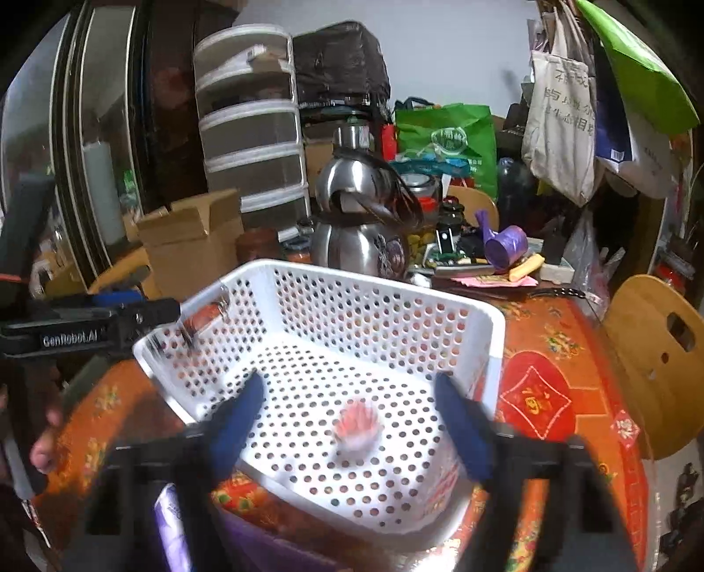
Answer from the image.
viewer distance to the spot at (352, 183): 34.6 cm
sensor-to-spot at (366, 72) distance: 69.9 cm
the spot at (426, 456) camera range: 22.1 cm
distance from camera to the spot at (511, 272): 43.1 cm
distance from camera to the spot at (321, 108): 77.2 cm
which nearer the spot at (256, 202) or the spot at (350, 253): The spot at (350, 253)
